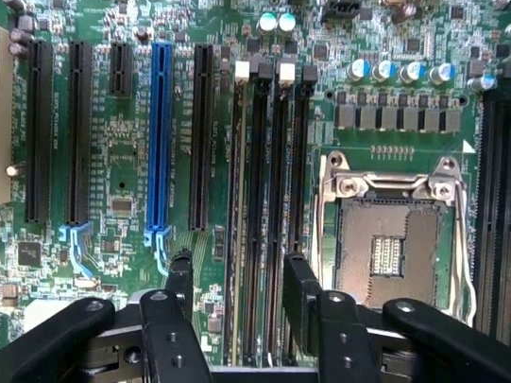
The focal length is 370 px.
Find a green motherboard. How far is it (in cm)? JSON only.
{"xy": [124, 165], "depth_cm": 18.9}
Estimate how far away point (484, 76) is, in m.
0.18
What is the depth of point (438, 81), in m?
0.18
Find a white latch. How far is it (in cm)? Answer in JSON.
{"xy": [242, 71], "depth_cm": 16.8}
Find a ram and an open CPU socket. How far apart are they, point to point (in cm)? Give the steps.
Ram: pixel (237, 194), depth: about 18.6 cm
Open CPU socket: pixel (393, 241), depth: about 18.5 cm
Offset across the image: about 8.2 cm
Depth offset = 18.6 - 18.5 = 0.1 cm
Distance = sqrt(offset across the image^2 + depth offset^2) = sqrt(8.2^2 + 0.1^2) = 8.2 cm
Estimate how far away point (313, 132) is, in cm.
18.6
